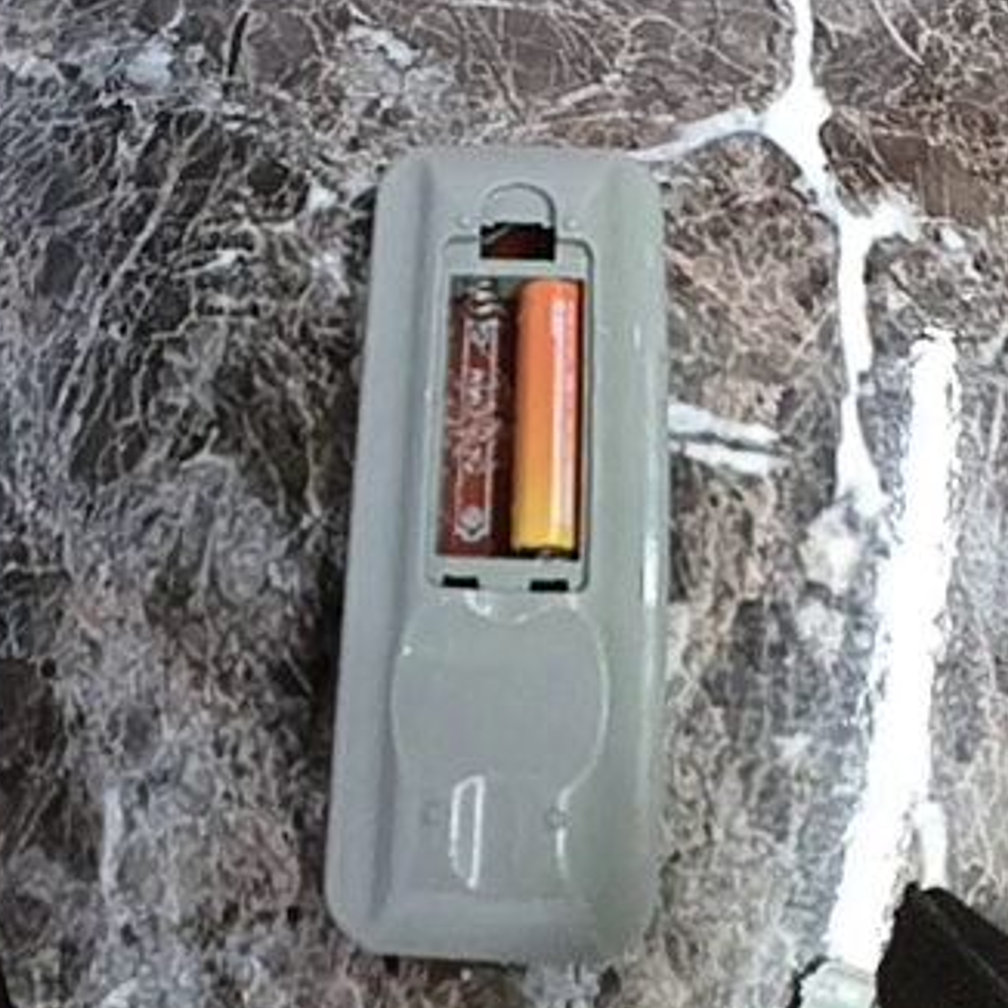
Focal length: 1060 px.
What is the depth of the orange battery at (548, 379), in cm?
16.8
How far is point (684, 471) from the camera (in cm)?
17.5
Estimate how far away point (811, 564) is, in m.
0.169
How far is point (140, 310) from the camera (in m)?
0.194
